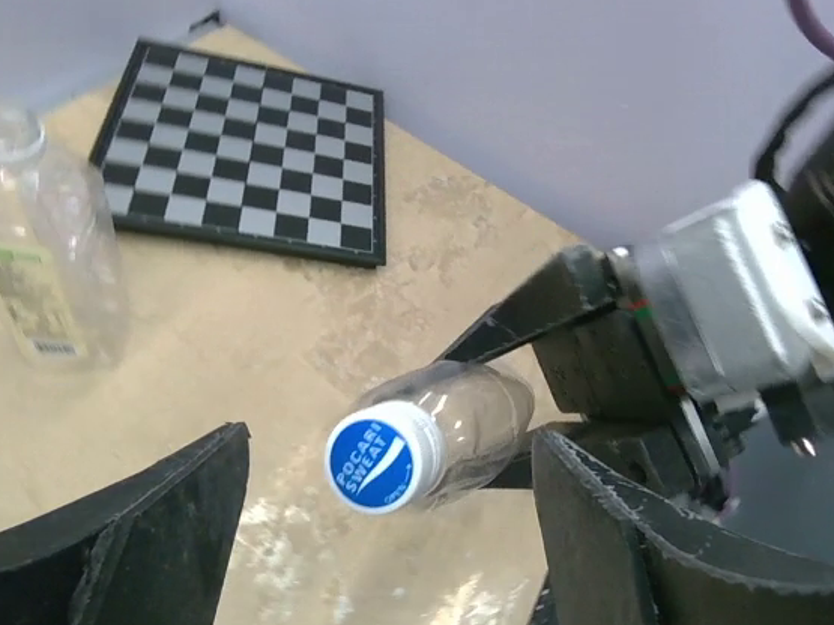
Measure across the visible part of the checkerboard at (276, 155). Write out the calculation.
True span ≈ 31.1 cm
Opposite edges: (101, 129), (381, 172)
Span in the image = √((381 - 101)² + (172 - 129)²) = 283 px
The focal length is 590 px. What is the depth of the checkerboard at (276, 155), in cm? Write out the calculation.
Depth = focal length · true span / span in the image = 590 · 31.1 / 283 = 64.8 cm
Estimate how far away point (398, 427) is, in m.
0.16
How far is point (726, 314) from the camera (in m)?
0.13
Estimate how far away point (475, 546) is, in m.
0.52
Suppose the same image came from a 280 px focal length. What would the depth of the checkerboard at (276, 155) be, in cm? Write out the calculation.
Depth = focal length · true span / span in the image = 280 · 31.1 / 283 = 30.8 cm
